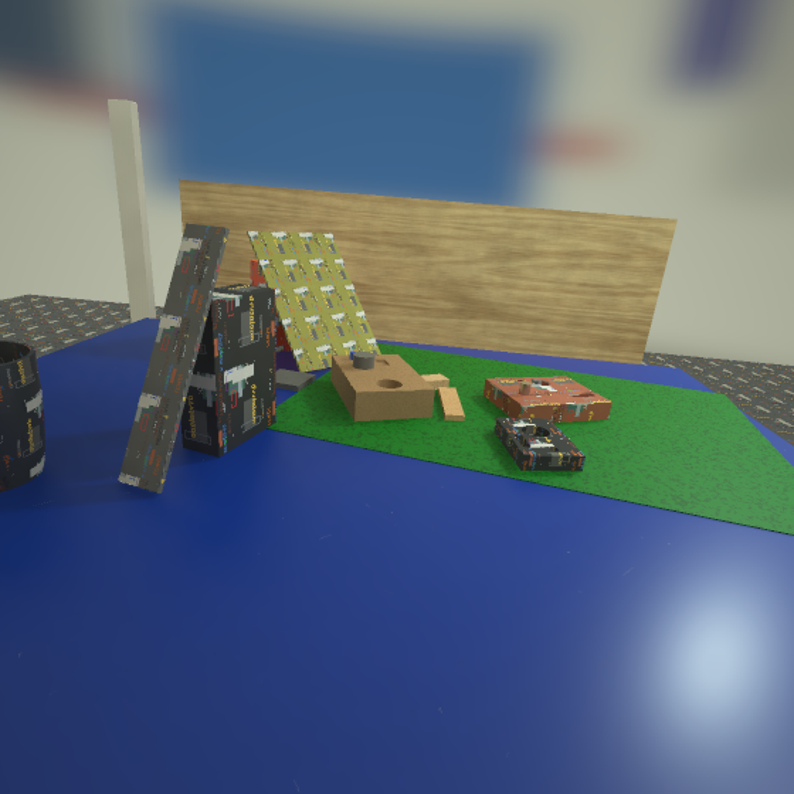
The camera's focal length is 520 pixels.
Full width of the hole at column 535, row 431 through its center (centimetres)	3.3
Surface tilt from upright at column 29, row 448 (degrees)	7
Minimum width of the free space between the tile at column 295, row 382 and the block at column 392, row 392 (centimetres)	2.4
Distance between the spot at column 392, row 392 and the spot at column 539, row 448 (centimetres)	19.2
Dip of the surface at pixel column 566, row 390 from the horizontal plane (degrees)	1
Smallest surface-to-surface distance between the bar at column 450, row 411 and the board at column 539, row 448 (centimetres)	4.2
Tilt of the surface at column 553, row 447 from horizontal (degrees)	0
